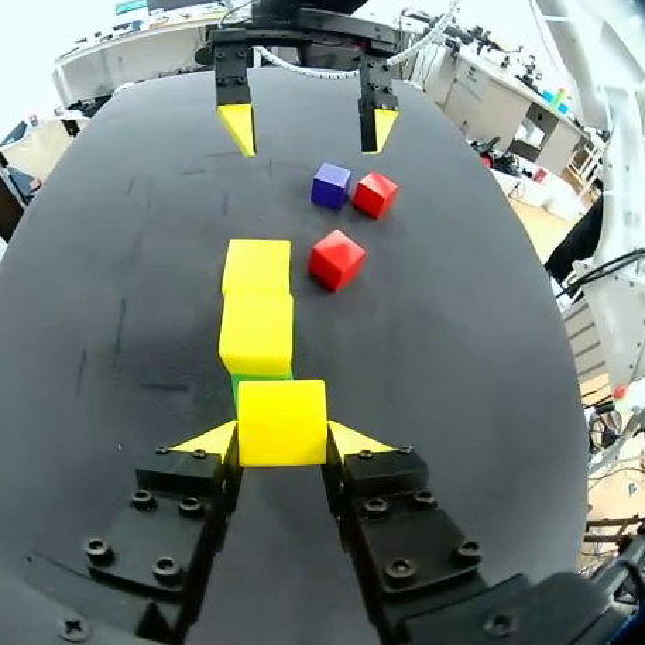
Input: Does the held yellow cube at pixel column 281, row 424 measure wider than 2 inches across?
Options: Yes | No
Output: No
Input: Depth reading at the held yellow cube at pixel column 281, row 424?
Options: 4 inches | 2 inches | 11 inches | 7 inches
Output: 4 inches
